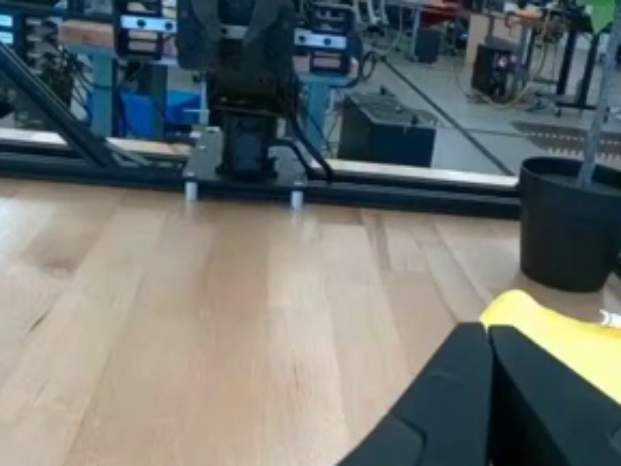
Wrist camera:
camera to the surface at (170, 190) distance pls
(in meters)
0.740 meters
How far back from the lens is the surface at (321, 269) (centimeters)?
58.5 centimeters
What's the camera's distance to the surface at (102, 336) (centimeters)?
46.4 centimeters
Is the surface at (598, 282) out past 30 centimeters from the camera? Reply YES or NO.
YES
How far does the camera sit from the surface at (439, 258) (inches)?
24.6 inches
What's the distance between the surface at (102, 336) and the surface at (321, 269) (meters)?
0.187 meters
